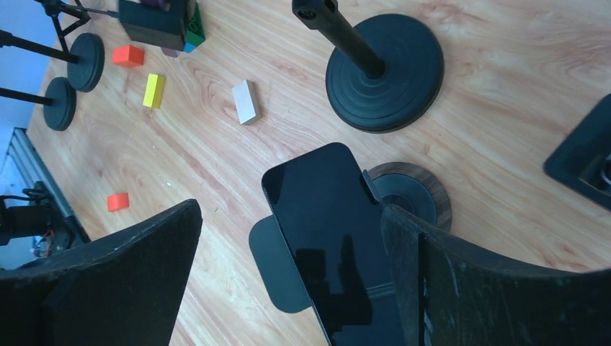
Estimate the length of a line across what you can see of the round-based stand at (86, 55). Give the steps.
Actual span ≈ 10.8 cm
Edge pixels: (81, 91), (90, 33)
Apparent span = √((90 − 81)² + (91 − 33)²) = 59 px
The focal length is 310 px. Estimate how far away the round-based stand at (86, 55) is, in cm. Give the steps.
Depth = focal length × actual span / apparent span = 310 × 10.8 / 59 = 56.7 cm
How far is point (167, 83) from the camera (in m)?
0.471
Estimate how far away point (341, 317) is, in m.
0.197
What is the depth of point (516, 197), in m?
0.242
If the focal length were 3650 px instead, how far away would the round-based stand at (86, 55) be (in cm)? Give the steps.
Depth = focal length × actual span / apparent span = 3650 × 10.8 / 59 = 668.1 cm
